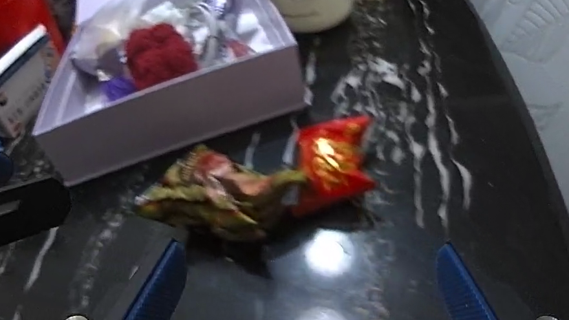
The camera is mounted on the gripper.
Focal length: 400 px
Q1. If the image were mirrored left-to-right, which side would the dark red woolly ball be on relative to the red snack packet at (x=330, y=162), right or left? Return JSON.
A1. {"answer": "right"}

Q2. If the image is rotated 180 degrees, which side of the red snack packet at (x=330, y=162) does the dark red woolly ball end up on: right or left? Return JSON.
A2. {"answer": "right"}

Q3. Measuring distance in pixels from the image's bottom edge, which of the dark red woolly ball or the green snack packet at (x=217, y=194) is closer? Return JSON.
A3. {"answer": "the green snack packet"}

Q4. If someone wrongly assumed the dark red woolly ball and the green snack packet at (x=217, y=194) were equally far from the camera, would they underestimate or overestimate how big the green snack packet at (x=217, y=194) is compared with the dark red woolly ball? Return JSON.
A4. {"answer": "overestimate"}

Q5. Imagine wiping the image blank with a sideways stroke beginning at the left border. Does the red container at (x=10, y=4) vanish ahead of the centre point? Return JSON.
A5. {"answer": "yes"}

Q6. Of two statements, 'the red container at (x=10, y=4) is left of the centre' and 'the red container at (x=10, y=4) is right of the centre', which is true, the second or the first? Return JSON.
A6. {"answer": "the first"}

